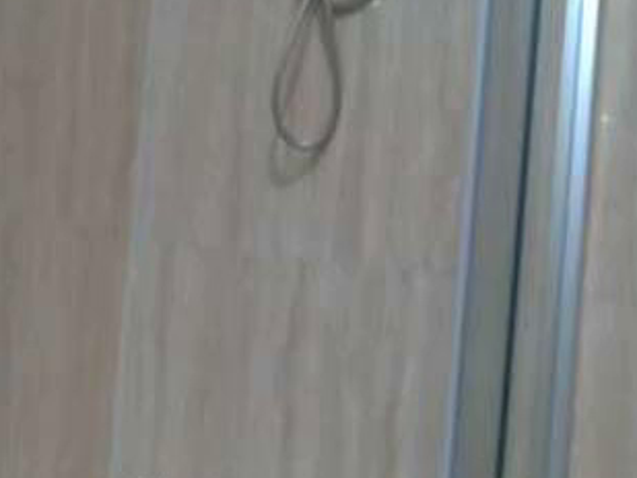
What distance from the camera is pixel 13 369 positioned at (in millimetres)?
1151

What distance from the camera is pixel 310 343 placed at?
3.958 feet

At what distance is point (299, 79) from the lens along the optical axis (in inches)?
50.10

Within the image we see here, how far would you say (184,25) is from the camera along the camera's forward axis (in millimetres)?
1397

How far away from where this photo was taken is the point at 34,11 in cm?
115.7

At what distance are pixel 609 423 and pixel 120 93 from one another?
99.2cm

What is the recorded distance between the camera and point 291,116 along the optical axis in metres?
1.271

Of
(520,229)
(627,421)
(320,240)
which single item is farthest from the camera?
(320,240)

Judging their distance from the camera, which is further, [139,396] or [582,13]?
[139,396]

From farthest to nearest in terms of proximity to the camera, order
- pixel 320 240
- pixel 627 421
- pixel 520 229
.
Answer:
pixel 320 240
pixel 627 421
pixel 520 229

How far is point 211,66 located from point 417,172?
18.37 inches

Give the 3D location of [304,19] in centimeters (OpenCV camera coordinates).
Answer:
(-2.6, -30.8, 128.1)

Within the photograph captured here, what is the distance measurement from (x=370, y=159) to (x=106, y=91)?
0.531 metres

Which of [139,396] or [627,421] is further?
[139,396]

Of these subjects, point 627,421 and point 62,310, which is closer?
point 627,421

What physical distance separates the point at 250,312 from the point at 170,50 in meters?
0.458

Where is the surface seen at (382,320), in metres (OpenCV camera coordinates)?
(0.110, 0.105, 1.153)

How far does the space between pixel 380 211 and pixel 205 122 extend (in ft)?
1.315

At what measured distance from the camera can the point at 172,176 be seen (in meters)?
1.372

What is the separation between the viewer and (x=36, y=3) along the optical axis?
116.0cm

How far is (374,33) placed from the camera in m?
1.219

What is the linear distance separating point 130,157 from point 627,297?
3.103 ft

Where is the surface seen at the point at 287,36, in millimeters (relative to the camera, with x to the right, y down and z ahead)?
(-58, -288, 1293)
